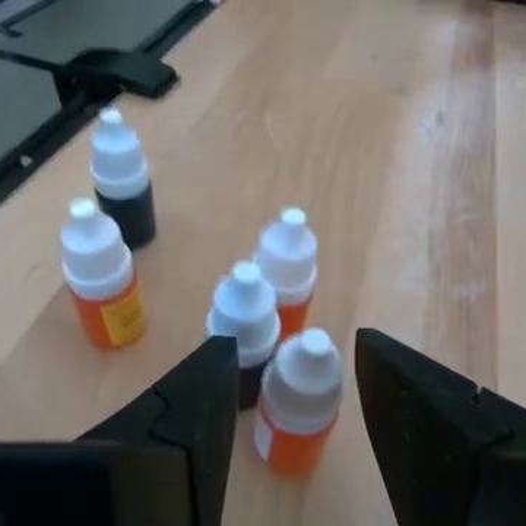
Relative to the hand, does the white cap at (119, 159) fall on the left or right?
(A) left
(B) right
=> (A) left
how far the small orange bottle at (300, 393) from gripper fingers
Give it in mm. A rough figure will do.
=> 13 mm
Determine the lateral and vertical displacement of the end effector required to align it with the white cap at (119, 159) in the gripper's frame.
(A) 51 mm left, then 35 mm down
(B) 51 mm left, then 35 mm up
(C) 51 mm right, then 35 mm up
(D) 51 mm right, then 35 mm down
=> (B) 51 mm left, then 35 mm up
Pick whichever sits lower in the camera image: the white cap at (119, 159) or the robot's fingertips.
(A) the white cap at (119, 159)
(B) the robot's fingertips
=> (B) the robot's fingertips
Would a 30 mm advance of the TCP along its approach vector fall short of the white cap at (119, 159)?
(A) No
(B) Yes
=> (B) Yes
